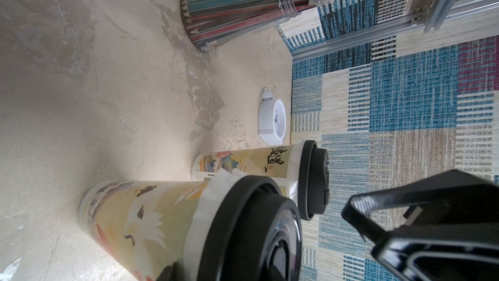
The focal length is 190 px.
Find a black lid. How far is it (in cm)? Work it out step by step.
Location: (312, 171)
Endpoints: (298, 180), (328, 180)
Size in the image = 328 - 298 = 30 px
Physical size ≈ 3.2 cm
Depth = focal length · physical size / size in the image = 190 · 3.2 / 30 = 20.3 cm
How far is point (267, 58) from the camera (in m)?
0.510
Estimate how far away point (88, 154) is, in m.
0.182
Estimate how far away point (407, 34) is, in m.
0.587
